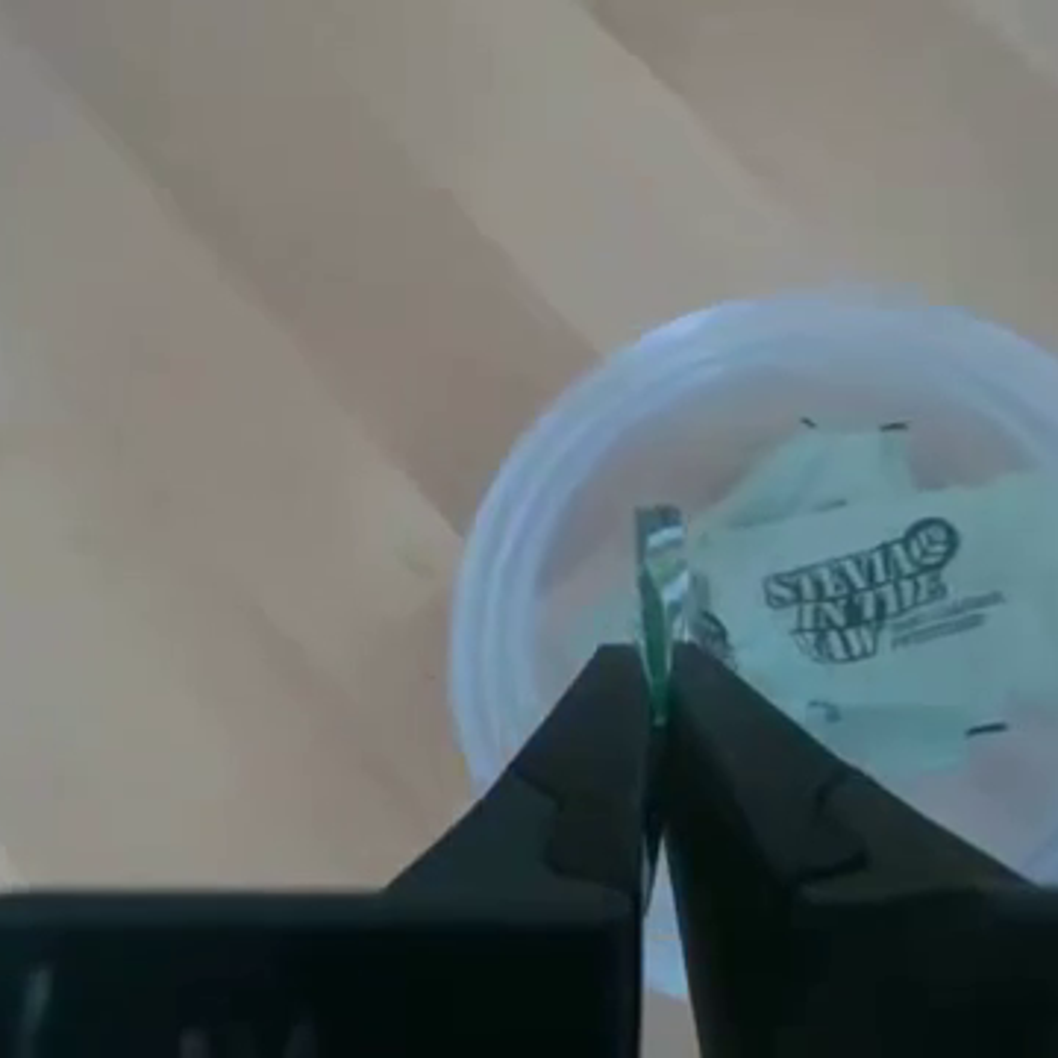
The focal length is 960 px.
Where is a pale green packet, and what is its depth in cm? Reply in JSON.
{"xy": [894, 601], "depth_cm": 14.6}
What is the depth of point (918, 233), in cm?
17.5
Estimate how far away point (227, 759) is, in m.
0.21
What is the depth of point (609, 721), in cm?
8.0
